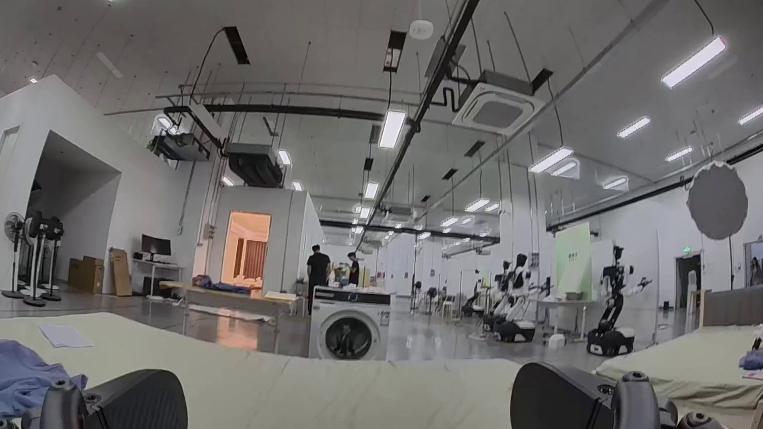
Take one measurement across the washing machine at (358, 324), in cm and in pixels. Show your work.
Real size: about 58.5 cm
Opposite edges: (311, 321), (388, 327)
Size in pixels = sqrt((388 - 311)^2 + (327 - 321)^2) = 77 px
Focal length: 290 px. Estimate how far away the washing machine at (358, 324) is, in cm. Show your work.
Distance from the camera = focal length * real size / size in pixels = 290 * 58.5 / 77 = 220.3 cm
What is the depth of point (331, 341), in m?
2.10
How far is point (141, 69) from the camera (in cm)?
535.3
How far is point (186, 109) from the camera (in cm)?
444.6
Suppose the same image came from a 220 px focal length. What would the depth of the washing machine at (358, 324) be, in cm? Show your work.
Distance from the camera = focal length * real size / size in pixels = 220 * 58.5 / 77 = 167.1 cm
